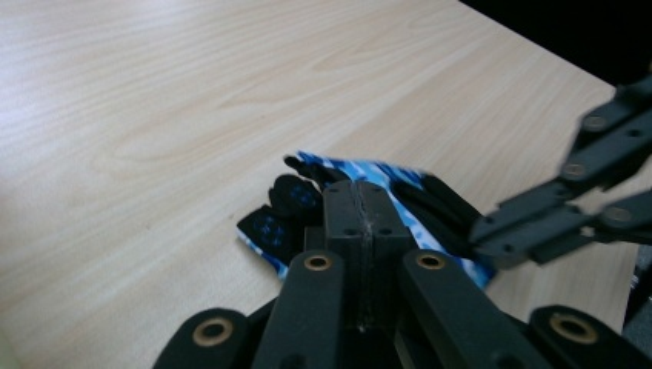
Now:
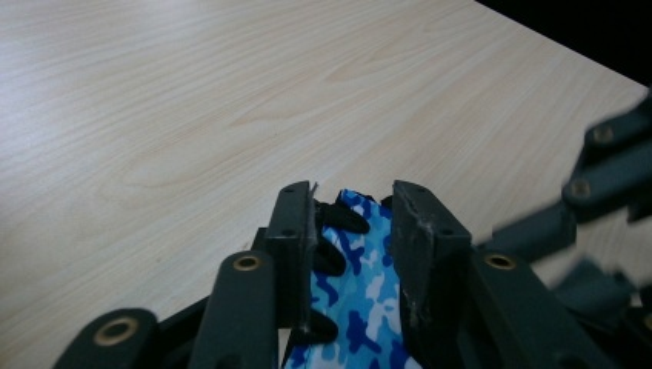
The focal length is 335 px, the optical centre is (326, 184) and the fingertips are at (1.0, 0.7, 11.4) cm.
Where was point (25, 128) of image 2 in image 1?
[17, 101]
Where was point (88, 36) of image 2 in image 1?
[80, 17]
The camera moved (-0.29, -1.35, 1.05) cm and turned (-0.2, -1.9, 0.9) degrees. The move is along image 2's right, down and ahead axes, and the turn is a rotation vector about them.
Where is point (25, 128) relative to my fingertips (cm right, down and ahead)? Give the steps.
Same point in image 1: (17, 101)
Lens distortion: small
With the camera's turn undone = (17, 101) rotated by (0.2, 1.9, -0.9) degrees = (35, 107)
Parallax in y = 107 - 128 = -21 px
Pixels from centre = 107 - 184 = -77 px
Depth = (focal length · move down - pixels from centre · move ahead) / parallax = (335 · (-1.35) - (-77) · 1.05) / (-21) = (-452.25 - (-80.85)) / (-21) = -371.4 / (-21) = 17.7 cm
Right of the camera ≈ -16.1 cm
Down from the camera ≈ -3.0 cm
From the fingertips = (right, down, depth) - fingertips = (-16.1, -3.0, 17.7) - (1.0, 0.7, 11.4) = (-17.1, -3.7, 6.3) cm
Between the fingers? no
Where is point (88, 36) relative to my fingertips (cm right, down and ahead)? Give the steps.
Same point in image 1: (80, 17)
Lens distortion: small, but the parallax is too slight for a reliable depth
Estimated depth ≈ 24.0 cm
Right of the camera ≈ -17.2 cm
Down from the camera ≈ -10.8 cm
From the fingertips = (right, down, depth) - fingertips = (-17.2, -10.8, 24.0) - (1.0, 0.7, 11.4) = (-18.2, -11.5, 12.6) cm
Between the fingers? no
